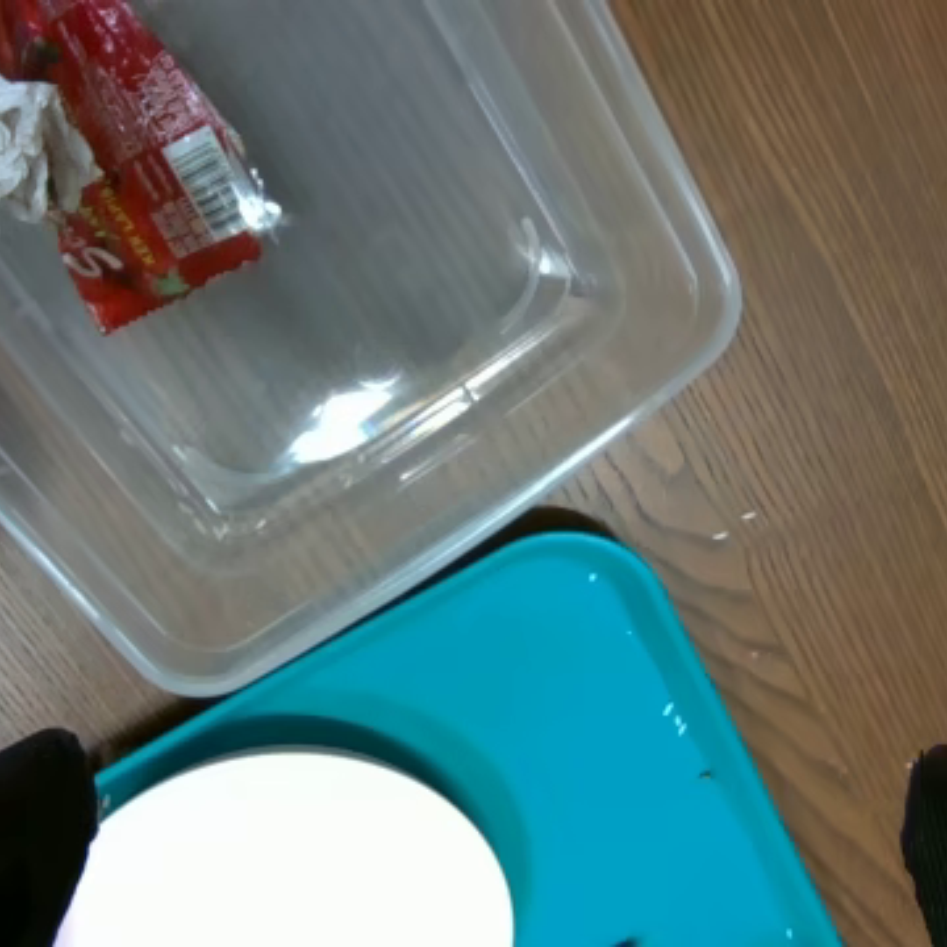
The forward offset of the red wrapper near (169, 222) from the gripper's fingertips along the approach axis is 20.5 centimeters.
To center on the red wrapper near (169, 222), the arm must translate left.
